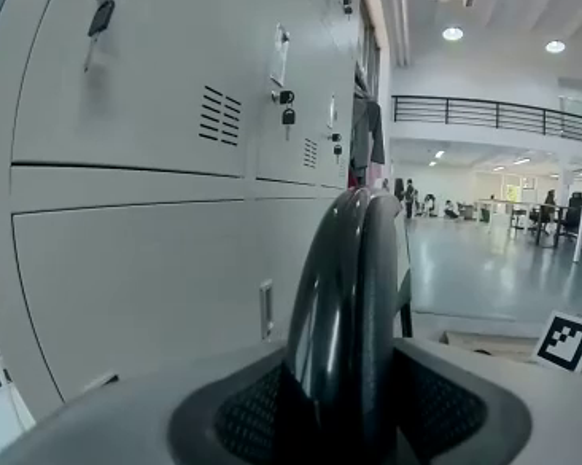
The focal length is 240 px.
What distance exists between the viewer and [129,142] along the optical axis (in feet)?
0.614

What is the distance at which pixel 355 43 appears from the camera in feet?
2.451

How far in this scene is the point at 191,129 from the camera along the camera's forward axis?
0.244 metres

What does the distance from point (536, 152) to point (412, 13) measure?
190.07 inches

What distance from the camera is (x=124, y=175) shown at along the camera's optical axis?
0.189 meters

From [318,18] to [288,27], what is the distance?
0.177 meters

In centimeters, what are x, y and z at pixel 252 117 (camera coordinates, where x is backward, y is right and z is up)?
(-33.0, -6.1, 16.5)

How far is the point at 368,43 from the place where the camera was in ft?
14.877

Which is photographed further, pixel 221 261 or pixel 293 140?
pixel 293 140

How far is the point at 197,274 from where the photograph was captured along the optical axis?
281 millimetres

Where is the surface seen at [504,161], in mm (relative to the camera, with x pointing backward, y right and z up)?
(-4453, 5392, 1825)

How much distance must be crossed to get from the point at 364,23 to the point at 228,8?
617.2 centimetres

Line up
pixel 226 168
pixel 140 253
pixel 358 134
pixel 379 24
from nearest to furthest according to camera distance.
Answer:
1. pixel 140 253
2. pixel 226 168
3. pixel 358 134
4. pixel 379 24

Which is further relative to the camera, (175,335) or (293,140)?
(293,140)

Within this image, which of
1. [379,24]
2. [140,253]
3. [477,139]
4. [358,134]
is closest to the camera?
[140,253]

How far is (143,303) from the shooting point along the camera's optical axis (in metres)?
0.218

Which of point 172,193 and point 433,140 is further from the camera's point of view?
point 433,140

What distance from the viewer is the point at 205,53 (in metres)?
0.232

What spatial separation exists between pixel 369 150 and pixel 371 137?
0.127 m

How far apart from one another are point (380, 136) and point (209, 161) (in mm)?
1768

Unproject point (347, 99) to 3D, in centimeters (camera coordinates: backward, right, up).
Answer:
(-74.9, 18.2, 46.5)

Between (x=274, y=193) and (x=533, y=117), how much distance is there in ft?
25.944

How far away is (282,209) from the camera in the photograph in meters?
0.451
